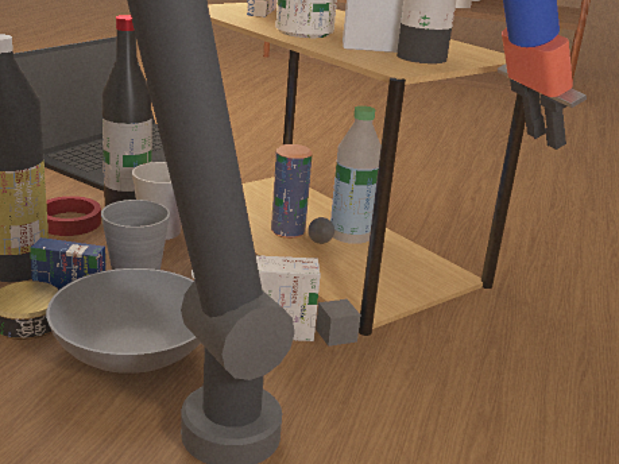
camera distance: the bottle at (356, 180) less than the box at (293, 289)?
Options: Yes | No
No
Check which of pixel (89, 327) and the can at (290, 190) is farther from the camera.
Options: the can at (290, 190) | pixel (89, 327)
the can at (290, 190)
What's the distance from my viewpoint to pixel (77, 239)?
Options: 0.672 meters | 1.150 meters | 1.966 meters | 3.361 meters
1.150 meters
Find the distance between pixel (126, 124) and the camera.
Options: 1.179 meters | 2.493 meters
1.179 meters
Could you estimate how far pixel (92, 157) is from the camera?
Options: 0.937 meters | 1.424 meters
1.424 meters
Depth to pixel (208, 302), please.
Options: 0.691 meters | 1.421 meters
0.691 meters
